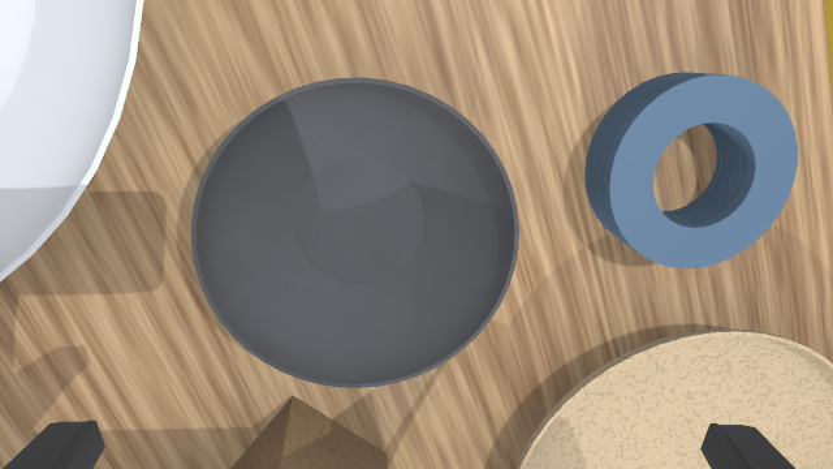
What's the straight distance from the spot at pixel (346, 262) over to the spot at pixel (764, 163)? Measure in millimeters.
131 millimeters.
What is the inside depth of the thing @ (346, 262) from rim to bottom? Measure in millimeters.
22 millimeters.
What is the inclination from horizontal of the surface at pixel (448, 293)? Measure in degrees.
38 degrees.
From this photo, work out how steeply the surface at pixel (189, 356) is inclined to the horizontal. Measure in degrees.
0 degrees.
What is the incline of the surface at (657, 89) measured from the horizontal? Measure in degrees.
89 degrees.
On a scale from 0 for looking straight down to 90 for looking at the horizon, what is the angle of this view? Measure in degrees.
19 degrees.
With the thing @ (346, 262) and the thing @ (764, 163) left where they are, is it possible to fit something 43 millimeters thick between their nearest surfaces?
No.
